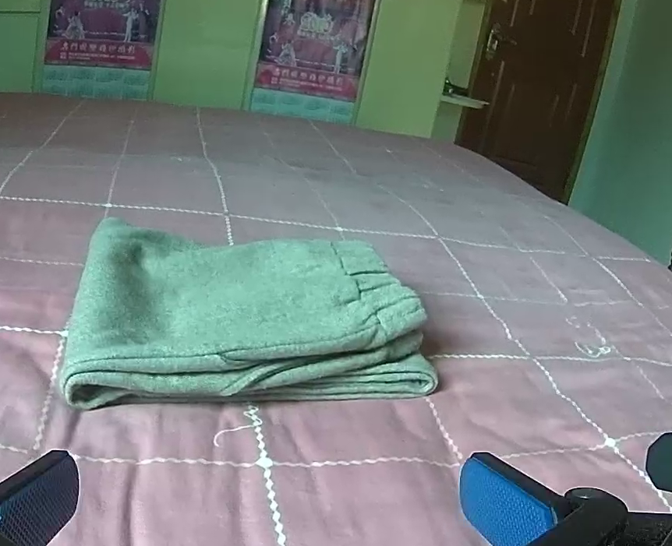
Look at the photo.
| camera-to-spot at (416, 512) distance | 410 mm. |
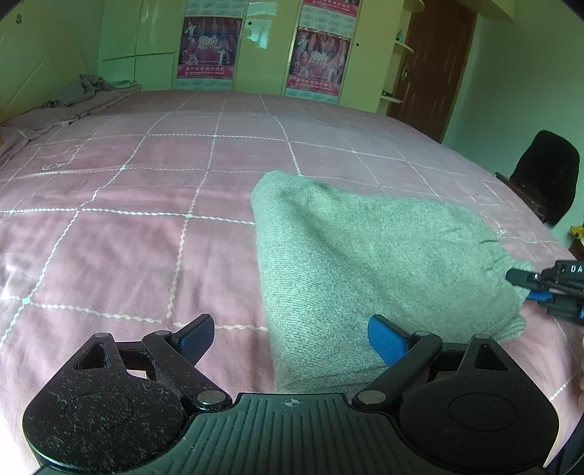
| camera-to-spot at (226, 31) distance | 1344 mm. |
